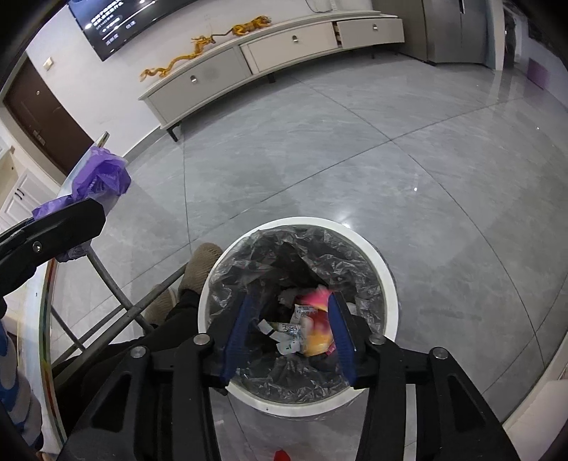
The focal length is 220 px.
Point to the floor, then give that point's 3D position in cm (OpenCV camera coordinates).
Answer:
[355, 152], at (22.4, -30.2, 67.7)

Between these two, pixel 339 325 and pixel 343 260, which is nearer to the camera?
pixel 339 325

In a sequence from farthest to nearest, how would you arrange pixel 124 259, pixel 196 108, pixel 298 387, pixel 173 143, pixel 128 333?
1. pixel 173 143
2. pixel 196 108
3. pixel 124 259
4. pixel 128 333
5. pixel 298 387

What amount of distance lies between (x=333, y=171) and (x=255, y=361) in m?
0.590

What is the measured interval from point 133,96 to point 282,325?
167.0cm

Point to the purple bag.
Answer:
[103, 175]

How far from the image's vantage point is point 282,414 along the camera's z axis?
0.181m

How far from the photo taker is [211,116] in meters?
1.173

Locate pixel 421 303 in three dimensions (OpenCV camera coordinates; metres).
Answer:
(0.301, 0.141, 0.416)

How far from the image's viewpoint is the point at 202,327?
9.99 inches

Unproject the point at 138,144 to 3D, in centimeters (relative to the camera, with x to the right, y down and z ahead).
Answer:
(-115.9, -74.8, 127.6)

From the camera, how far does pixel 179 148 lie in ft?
3.591

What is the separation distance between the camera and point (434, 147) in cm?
59.8

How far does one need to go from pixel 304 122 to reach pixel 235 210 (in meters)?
0.496

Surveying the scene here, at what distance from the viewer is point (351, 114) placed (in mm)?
789

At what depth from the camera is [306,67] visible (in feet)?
3.964

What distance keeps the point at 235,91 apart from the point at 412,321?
167.6cm

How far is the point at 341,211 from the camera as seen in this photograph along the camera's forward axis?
1.926 ft

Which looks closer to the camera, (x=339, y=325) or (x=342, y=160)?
(x=339, y=325)
